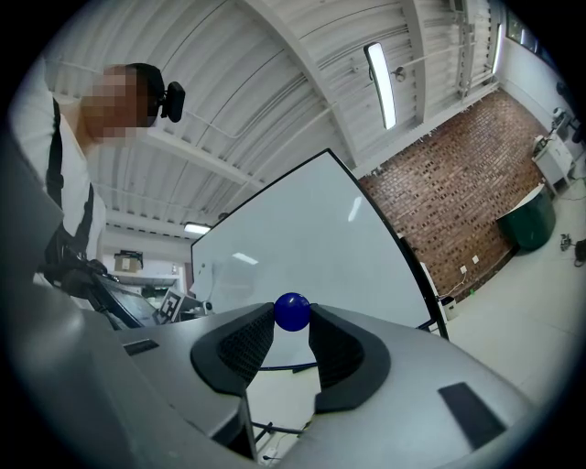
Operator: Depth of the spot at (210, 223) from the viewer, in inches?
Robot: 99 in
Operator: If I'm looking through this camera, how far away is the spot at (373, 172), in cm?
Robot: 219 cm
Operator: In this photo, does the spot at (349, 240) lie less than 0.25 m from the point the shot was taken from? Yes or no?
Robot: no
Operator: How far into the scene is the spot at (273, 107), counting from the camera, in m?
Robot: 1.26 m
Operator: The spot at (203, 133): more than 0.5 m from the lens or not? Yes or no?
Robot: yes
